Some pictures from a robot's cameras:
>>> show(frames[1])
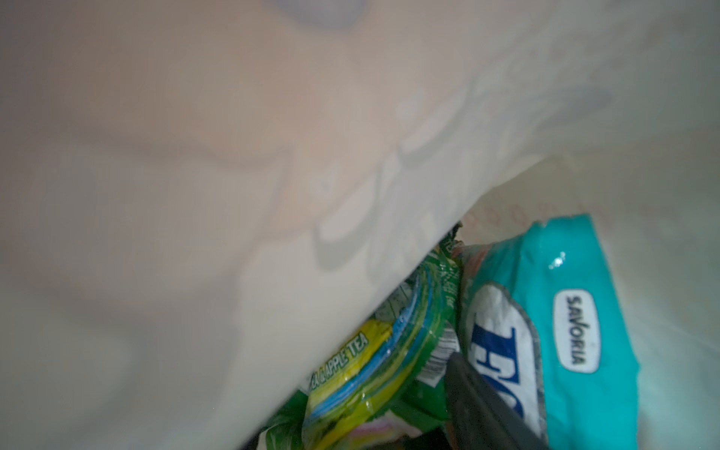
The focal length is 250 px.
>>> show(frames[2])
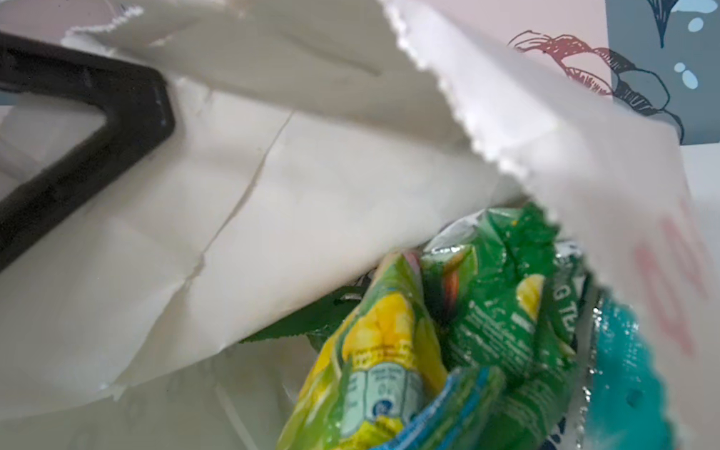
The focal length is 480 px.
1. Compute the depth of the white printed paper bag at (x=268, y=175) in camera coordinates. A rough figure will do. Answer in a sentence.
The white printed paper bag at (x=268, y=175) lies at roughly 13 centimeters from the camera.
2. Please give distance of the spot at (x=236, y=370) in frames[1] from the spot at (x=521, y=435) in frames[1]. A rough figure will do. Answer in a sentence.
The spot at (x=236, y=370) in frames[1] and the spot at (x=521, y=435) in frames[1] sit about 9 centimeters from each other.
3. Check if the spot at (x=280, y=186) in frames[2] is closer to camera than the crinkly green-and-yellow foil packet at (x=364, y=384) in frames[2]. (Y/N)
N
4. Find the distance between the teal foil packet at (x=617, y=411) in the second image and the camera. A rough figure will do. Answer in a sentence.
From the lens, the teal foil packet at (x=617, y=411) in the second image is about 18 centimeters away.
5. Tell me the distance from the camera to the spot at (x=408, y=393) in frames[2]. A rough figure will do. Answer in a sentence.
By my estimate, the spot at (x=408, y=393) in frames[2] is 9 centimeters from the camera.
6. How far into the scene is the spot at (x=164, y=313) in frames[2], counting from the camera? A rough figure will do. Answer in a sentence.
The spot at (x=164, y=313) in frames[2] appears at a camera distance of 13 centimeters.
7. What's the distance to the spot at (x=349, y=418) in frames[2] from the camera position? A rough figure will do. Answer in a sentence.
Along the camera's viewing axis, the spot at (x=349, y=418) in frames[2] is 9 centimeters out.
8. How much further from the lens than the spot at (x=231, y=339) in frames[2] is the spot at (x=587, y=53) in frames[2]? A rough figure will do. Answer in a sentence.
Along the optical axis, the spot at (x=587, y=53) in frames[2] is offset behind the spot at (x=231, y=339) in frames[2] by 30 centimeters.
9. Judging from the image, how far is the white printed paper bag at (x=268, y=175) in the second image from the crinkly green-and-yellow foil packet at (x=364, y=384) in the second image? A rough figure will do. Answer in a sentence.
The Euclidean distance from the white printed paper bag at (x=268, y=175) in the second image to the crinkly green-and-yellow foil packet at (x=364, y=384) in the second image measures 6 centimeters.
